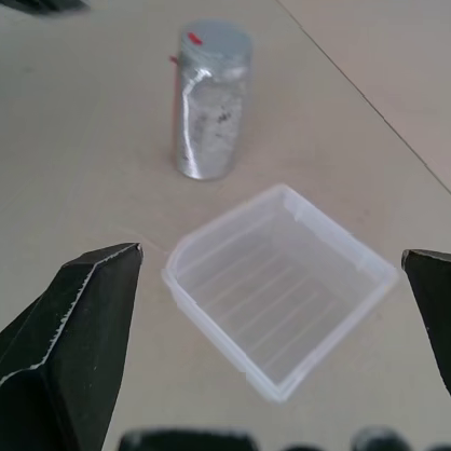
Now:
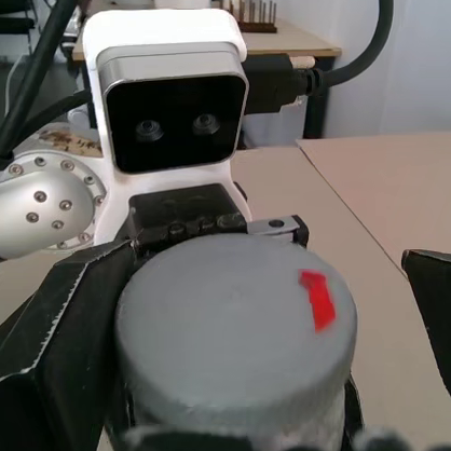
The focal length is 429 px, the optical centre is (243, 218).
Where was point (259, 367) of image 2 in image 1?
out of view
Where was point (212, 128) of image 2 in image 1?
out of view
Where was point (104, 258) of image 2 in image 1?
on the gripper
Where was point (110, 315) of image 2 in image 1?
on the gripper
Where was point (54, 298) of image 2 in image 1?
on the gripper
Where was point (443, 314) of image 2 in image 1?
on the gripper
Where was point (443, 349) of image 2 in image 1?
on the gripper
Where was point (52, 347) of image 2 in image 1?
on the gripper
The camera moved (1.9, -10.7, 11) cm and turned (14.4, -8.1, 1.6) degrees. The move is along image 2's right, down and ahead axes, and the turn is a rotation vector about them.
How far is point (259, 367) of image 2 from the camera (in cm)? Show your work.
In image 1: out of view, so can't triangulate
Estimated depth ≈ 7.1 cm
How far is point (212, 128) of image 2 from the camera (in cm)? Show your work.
In image 1: out of view, so can't triangulate
Estimated depth ≈ 13.8 cm
